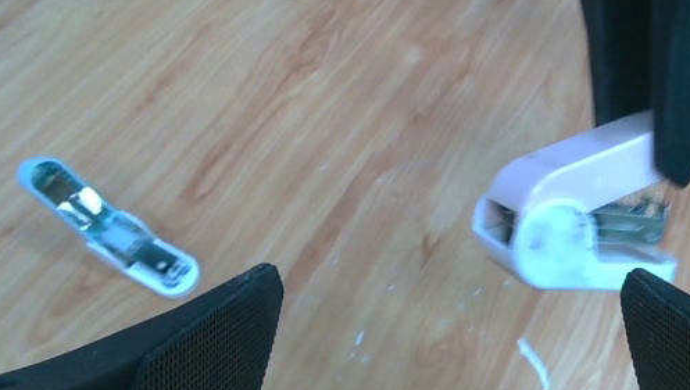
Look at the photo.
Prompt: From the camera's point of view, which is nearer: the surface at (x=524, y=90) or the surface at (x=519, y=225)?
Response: the surface at (x=519, y=225)

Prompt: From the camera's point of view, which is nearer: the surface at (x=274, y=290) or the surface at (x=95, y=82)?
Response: the surface at (x=274, y=290)

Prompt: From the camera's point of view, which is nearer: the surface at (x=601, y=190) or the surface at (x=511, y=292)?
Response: the surface at (x=601, y=190)

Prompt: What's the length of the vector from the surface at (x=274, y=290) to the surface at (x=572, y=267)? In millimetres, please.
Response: 78 millimeters

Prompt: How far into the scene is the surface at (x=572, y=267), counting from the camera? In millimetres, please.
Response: 154 millimeters

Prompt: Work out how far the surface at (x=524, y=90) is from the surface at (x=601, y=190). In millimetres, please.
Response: 330 millimeters

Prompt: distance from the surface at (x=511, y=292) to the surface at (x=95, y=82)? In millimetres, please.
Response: 343 millimeters

